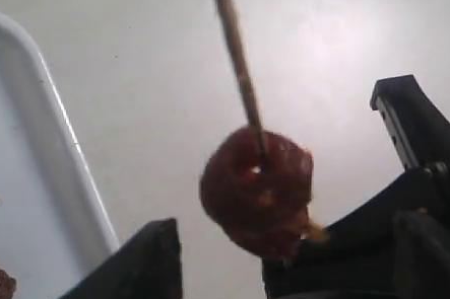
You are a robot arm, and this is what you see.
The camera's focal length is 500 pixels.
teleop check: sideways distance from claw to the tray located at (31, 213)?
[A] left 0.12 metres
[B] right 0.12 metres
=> [A]
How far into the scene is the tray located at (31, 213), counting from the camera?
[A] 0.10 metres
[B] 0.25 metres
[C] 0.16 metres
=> [B]
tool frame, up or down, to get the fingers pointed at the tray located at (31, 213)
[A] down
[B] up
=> [A]
